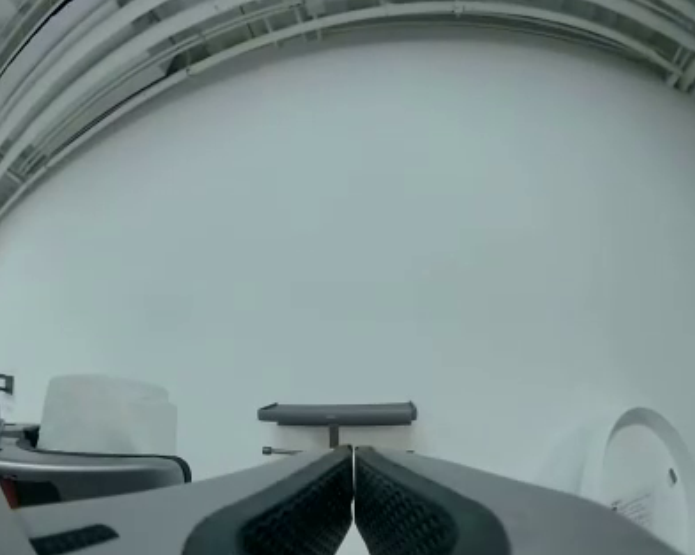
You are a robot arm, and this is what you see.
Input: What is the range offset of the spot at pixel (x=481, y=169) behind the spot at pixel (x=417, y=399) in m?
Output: 0.184
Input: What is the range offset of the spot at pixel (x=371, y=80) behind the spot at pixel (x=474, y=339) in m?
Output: 0.394
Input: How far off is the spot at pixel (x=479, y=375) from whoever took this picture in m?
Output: 0.493
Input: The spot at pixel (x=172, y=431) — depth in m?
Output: 0.549
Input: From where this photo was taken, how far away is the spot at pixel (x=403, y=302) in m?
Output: 0.569
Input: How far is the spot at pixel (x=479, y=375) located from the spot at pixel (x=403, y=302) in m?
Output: 0.224
